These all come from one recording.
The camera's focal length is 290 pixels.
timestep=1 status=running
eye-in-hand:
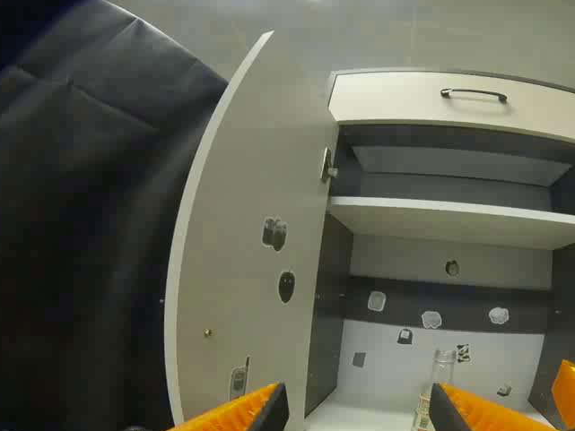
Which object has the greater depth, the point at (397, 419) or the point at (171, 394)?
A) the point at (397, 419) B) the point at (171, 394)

A

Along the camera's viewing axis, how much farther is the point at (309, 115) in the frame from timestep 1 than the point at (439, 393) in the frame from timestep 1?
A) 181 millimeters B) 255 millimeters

B

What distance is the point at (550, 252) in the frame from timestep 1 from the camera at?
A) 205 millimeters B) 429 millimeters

B

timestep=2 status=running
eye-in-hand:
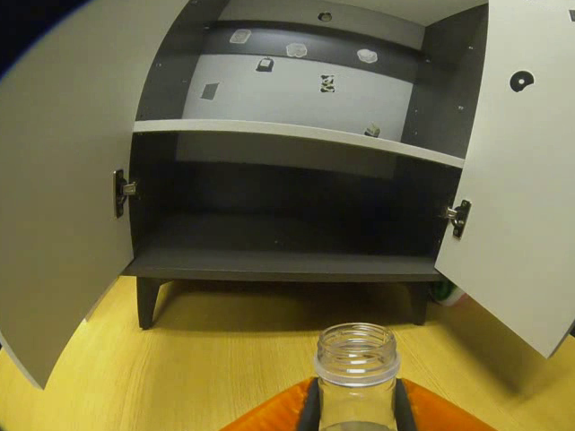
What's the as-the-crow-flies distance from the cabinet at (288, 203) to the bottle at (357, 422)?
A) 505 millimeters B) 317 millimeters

A

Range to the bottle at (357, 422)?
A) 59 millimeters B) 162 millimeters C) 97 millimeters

C

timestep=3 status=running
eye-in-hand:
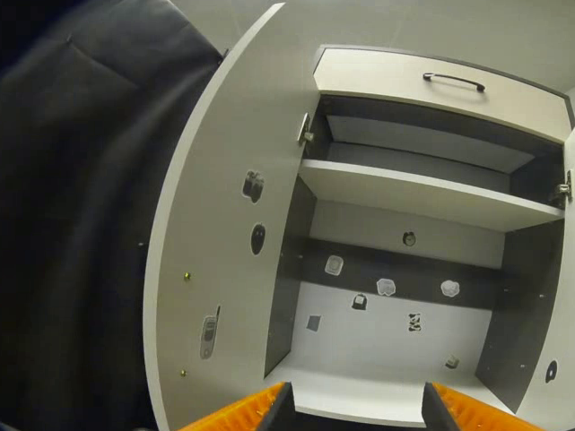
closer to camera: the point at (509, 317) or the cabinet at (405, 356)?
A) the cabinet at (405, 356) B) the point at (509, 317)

B

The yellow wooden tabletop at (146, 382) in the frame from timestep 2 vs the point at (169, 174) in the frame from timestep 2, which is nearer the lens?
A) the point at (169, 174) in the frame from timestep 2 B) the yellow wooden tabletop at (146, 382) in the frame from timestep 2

B

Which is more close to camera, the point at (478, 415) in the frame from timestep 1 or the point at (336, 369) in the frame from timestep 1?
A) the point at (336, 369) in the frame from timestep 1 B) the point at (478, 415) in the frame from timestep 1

B

